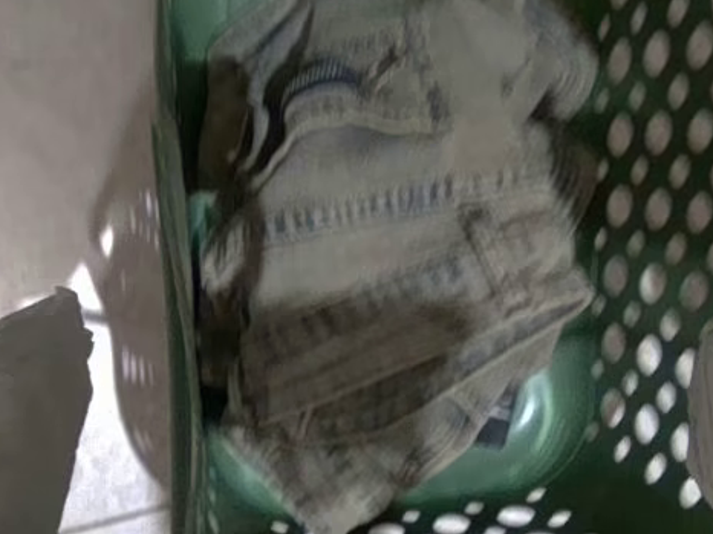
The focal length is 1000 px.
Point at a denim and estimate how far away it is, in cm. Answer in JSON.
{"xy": [392, 286], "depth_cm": 47.7}
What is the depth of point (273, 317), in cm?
47.8
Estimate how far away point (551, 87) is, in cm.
50.0
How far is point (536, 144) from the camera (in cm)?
49.4
